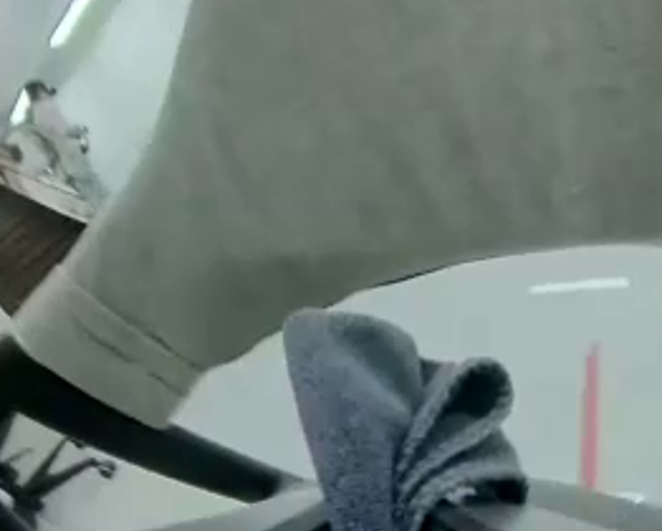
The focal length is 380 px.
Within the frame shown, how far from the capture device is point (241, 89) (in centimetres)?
19.7

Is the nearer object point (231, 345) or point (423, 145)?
point (423, 145)

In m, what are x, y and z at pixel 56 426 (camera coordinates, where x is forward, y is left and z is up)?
(0.214, 0.184, -0.100)

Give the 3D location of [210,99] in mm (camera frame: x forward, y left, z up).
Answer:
(204, 67, 92)

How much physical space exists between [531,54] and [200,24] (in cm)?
16.9

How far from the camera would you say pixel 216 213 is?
0.753ft

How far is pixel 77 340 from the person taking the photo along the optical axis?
21.7cm

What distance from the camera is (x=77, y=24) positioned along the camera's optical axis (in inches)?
157.82

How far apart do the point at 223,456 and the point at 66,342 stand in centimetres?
15.1

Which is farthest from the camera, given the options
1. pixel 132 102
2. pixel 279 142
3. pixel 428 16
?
pixel 132 102

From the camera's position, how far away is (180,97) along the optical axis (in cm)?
20.8

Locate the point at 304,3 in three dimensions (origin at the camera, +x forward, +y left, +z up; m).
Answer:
(0.167, 0.015, 0.125)

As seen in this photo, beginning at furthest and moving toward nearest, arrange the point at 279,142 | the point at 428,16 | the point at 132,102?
the point at 132,102
the point at 279,142
the point at 428,16

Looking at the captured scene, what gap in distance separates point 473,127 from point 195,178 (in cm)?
15.6

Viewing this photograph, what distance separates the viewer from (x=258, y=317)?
26.4 cm

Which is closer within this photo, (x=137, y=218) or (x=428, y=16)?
(x=428, y=16)

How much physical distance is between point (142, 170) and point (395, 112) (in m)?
0.15

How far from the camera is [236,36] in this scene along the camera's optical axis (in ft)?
0.61

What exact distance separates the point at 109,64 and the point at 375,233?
5.44 meters

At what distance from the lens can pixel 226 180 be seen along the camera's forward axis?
0.727 feet

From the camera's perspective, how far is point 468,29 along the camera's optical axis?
0.458ft

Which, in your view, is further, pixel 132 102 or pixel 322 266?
pixel 132 102

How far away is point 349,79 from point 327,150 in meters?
0.04
